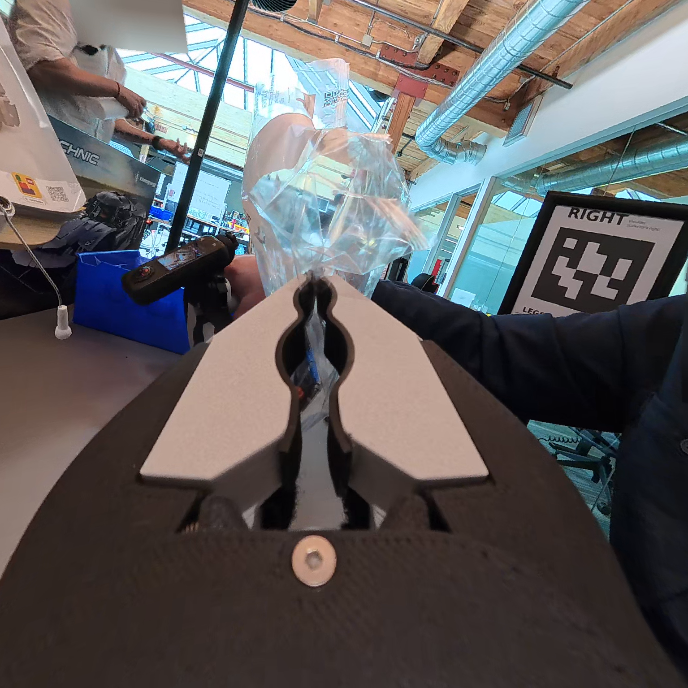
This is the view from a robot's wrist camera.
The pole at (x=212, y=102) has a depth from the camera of 137 cm.
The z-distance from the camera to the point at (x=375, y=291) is 44 cm.
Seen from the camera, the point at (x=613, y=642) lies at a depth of 5 cm.
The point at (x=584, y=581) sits 6 cm from the camera.
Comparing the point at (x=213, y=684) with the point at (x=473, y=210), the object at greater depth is the point at (x=473, y=210).
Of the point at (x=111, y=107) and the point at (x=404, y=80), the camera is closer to the point at (x=111, y=107).
